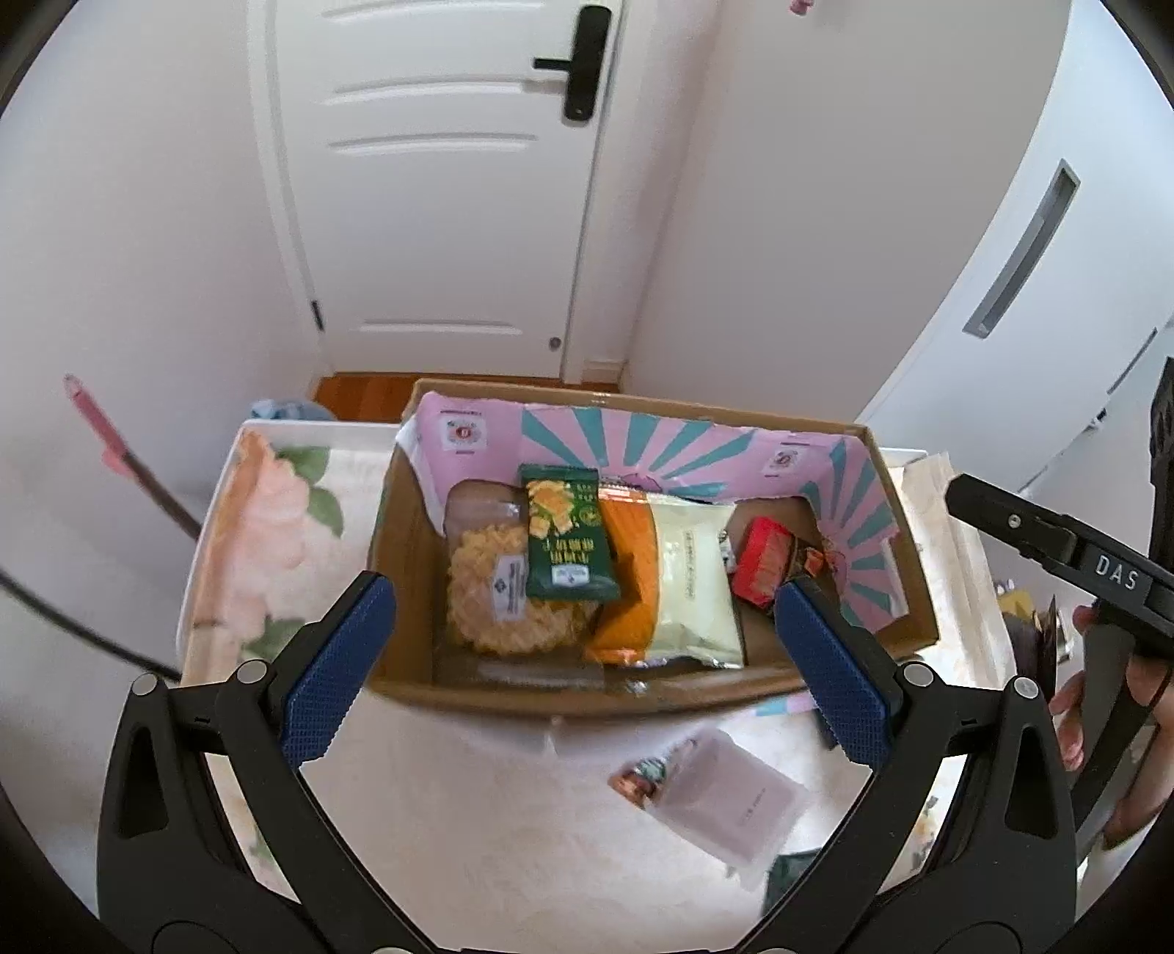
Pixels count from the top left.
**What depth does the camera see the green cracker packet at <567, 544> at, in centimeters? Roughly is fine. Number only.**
26

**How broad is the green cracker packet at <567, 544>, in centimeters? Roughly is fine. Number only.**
5

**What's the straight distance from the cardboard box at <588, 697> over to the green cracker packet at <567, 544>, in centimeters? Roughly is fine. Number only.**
10

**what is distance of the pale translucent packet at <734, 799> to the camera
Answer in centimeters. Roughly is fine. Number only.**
19

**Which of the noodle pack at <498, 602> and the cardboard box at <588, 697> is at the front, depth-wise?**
cardboard box

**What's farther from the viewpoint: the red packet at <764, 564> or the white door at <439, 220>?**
white door

